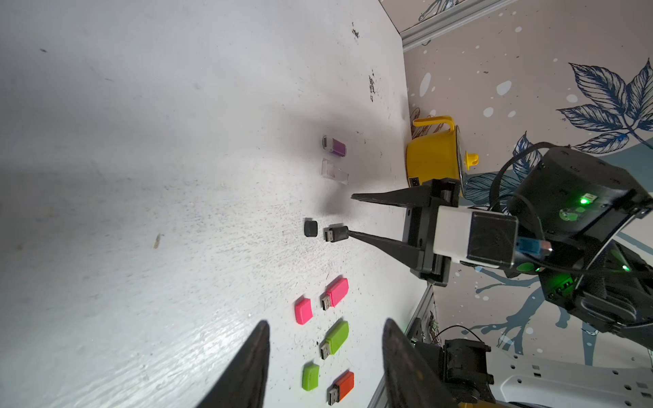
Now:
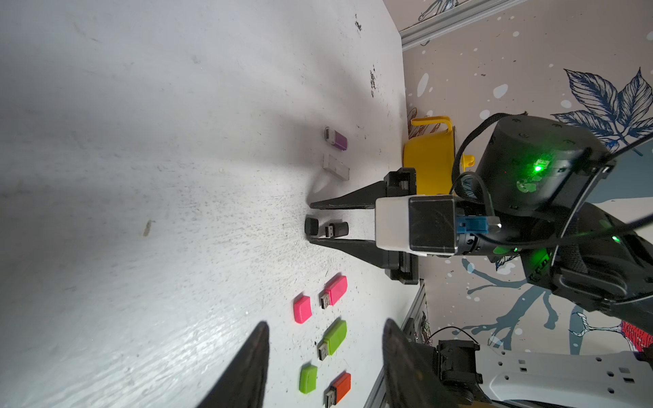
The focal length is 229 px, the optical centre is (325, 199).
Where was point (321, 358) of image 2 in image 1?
[324, 357]
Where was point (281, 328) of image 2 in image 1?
[282, 329]
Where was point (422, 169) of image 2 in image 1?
[428, 170]
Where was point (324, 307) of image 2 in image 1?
[326, 308]
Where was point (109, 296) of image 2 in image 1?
[125, 303]
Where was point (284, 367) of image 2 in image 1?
[286, 365]
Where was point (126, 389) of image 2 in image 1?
[142, 383]
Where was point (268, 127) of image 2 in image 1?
[266, 141]
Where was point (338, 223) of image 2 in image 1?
[338, 227]
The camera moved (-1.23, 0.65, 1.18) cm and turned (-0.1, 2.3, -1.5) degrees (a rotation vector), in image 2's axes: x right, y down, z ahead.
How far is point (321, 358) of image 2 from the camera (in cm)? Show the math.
In image 1: (324, 357)
Lens distortion: small, but non-square pixels can throw off triangulation
Depth ≈ 24.4 cm
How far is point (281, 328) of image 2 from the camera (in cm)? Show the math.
In image 1: (282, 329)
Lens distortion: small, but non-square pixels can throw off triangulation
Depth ≈ 20.4 cm
